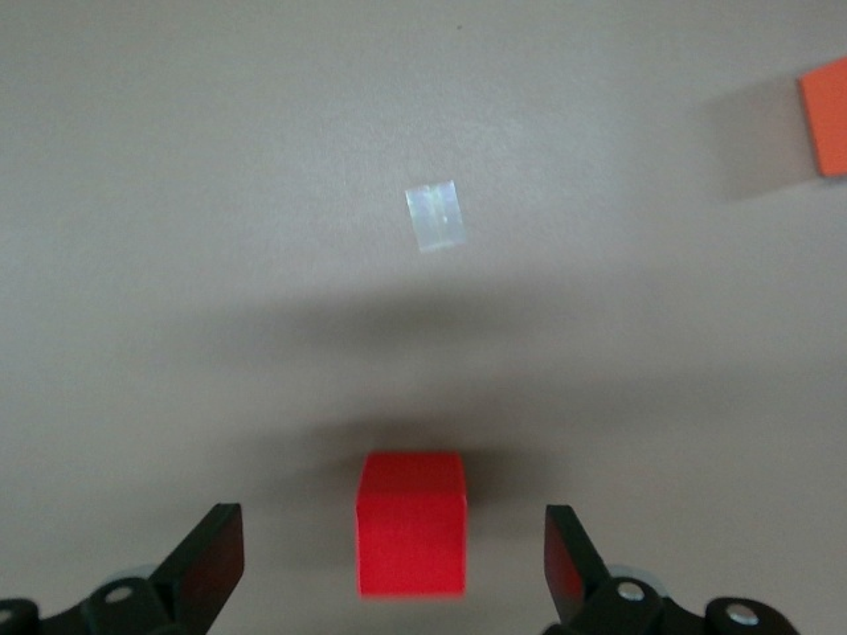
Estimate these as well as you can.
If the robot visits the orange cube at (826, 118) first and then the red block at (412, 540), which way does it travel between them, right or left? Left
Keeping the orange cube at (826, 118) visible while masking the red block at (412, 540), from which side of the image should a card slide in: right or left? Left
